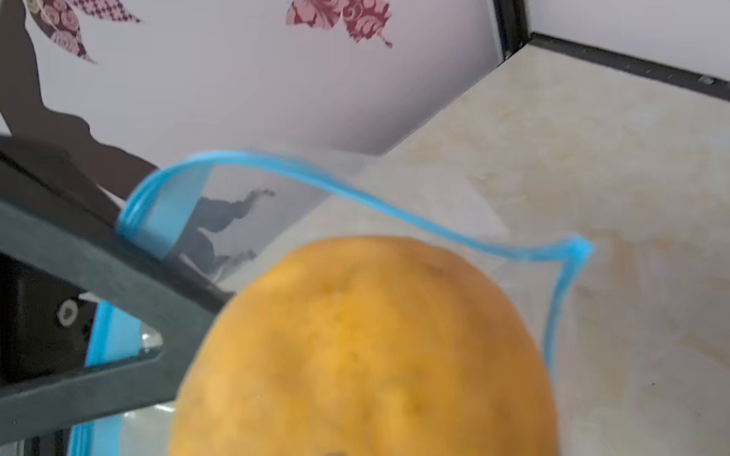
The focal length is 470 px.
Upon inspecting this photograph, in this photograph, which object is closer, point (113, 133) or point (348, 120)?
point (113, 133)

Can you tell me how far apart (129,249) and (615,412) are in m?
0.320

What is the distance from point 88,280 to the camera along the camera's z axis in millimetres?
95

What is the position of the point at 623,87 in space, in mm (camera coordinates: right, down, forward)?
(278, -138, 515)

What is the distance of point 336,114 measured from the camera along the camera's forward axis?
0.636 metres

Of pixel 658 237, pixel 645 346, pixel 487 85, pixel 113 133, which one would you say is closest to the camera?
pixel 645 346

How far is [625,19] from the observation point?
54.9cm

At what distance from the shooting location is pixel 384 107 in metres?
0.664

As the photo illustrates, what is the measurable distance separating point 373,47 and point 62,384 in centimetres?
58.5

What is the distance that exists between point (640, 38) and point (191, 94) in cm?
50.7

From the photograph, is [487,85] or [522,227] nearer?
[522,227]

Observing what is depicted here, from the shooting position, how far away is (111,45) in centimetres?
49.6

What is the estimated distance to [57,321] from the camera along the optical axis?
0.123m

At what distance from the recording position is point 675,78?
0.507 m

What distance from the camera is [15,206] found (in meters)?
0.094

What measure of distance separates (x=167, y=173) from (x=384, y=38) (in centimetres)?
56.9

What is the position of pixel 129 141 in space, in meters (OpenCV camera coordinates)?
(-0.257, -0.086, 0.538)
